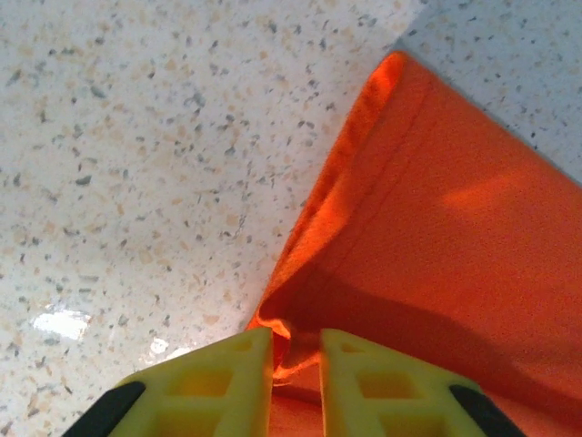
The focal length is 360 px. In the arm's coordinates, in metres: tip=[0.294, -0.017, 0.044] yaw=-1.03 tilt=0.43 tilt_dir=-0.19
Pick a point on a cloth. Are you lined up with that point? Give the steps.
Cloth: pixel (433, 246)
Spot straight below the gripper: (272, 307)
Error right in the image ≈ 0.059 m
Error up in the image ≈ 0.018 m
Image right, in the arm's axes = (cos(yaw), sin(yaw)) = (cos(-1.03), sin(-1.03)) = (0.515, -0.857)
Image up, in the arm's axes = (-sin(yaw), cos(yaw)) = (0.857, 0.515)
Move = error right × image right + error up × image up = 0.059 × (0.515, -0.857) + 0.018 × (0.857, 0.515) = (0.046, -0.041) m
New position = tip + move = (0.294, -0.017) + (0.046, -0.041) = (0.340, -0.058) m
Length of the move = √(0.046² + (-0.041)²) = 0.062 m
Lined up (within 0.02 m)? 0.062 ≥ 0.02, so no
